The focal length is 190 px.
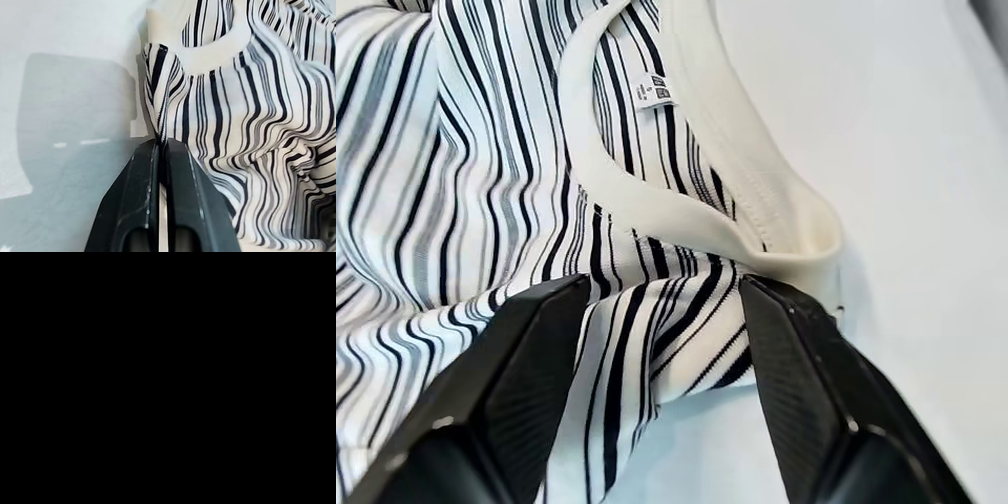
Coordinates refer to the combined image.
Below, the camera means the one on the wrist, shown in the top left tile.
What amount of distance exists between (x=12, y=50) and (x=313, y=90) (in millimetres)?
177

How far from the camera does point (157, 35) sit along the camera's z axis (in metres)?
0.117

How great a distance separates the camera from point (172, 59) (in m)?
0.106

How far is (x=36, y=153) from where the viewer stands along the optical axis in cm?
8.3

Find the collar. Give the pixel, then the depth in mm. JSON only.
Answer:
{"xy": [214, 57], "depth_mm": 134}

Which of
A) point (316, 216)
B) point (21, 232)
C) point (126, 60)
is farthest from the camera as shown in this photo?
point (316, 216)

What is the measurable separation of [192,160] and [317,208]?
15.1cm

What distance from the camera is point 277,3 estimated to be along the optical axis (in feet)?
0.628

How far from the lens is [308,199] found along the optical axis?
0.511ft

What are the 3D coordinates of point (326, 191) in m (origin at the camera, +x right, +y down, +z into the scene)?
(0.128, 0.053, 0.151)

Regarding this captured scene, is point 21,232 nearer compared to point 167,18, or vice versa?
point 21,232

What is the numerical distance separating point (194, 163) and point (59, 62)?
0.279 feet

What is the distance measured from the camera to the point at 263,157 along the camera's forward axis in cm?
13.7

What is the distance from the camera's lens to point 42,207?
0.261 ft

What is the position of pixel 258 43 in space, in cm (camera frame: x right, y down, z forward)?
(7.4, -6.7, 15.6)

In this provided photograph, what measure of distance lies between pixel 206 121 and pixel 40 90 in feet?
0.291

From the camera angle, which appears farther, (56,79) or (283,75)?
(283,75)

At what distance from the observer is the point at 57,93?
0.093 metres
